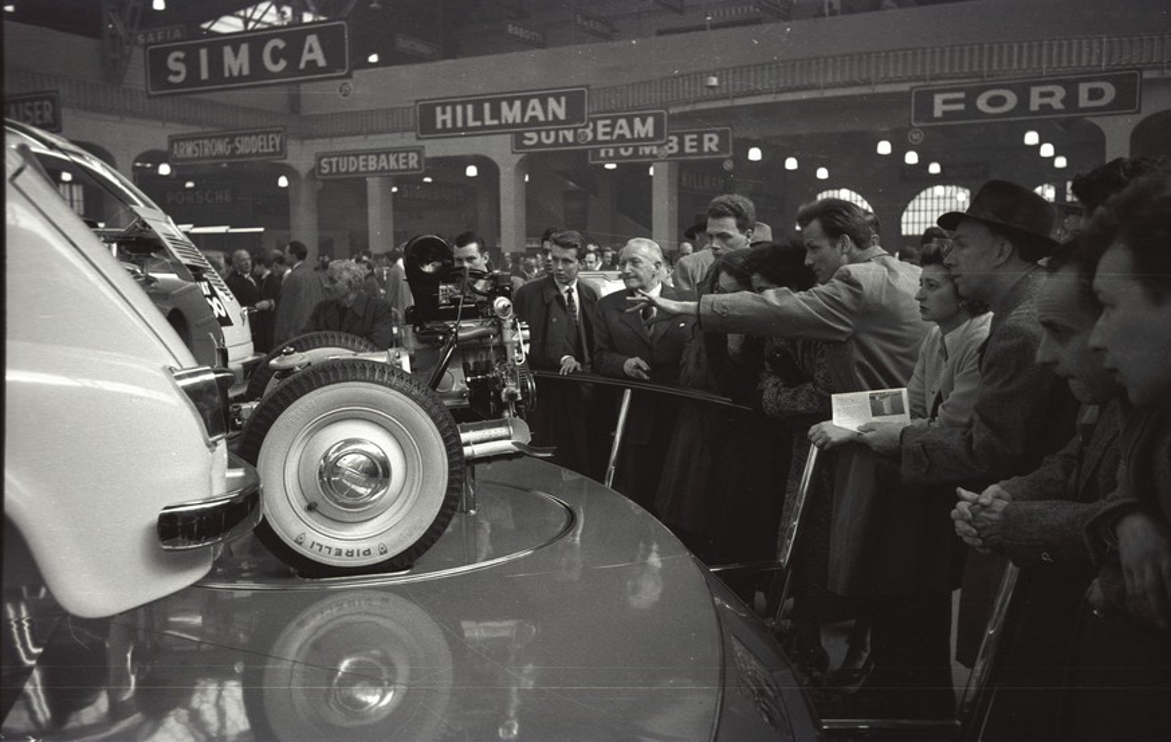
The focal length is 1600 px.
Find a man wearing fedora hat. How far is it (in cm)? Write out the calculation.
Position in the image: (1002, 397)
Endpoints: (958, 655), (1022, 188)
Size in pixels = √((1022 - 958)² + (655 - 188)²) = 471 px
Real size ≈ 127.7 cm
Depth = focal length · real size / size in pixels = 1600 · 127.7 / 471 = 433.8 cm
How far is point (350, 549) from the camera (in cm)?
412.3
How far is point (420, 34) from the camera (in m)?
3.53
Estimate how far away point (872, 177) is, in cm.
354.6
